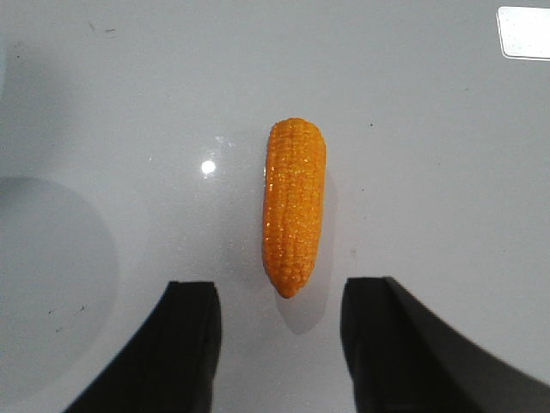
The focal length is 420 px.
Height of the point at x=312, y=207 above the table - 0.037 m
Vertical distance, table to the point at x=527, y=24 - 0.000 m
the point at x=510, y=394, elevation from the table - 0.228 m
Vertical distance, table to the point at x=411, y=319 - 0.212 m
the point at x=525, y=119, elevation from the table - 0.000 m
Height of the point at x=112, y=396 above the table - 0.224 m
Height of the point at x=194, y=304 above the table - 0.206 m
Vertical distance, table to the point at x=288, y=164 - 0.043 m
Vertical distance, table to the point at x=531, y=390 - 0.227 m
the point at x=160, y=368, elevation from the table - 0.219 m
